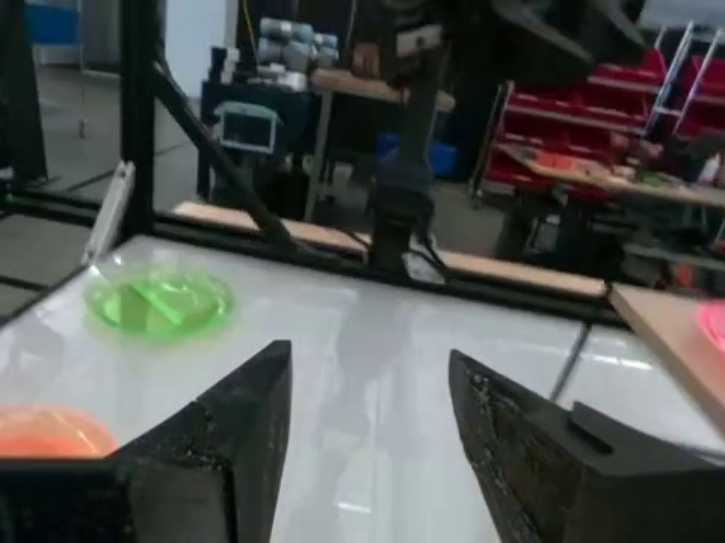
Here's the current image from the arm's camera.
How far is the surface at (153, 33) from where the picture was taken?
Somewhere near 0.560 meters.

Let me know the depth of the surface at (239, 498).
Its depth is about 0.065 meters.

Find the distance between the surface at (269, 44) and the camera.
I'd say 2.501 meters.

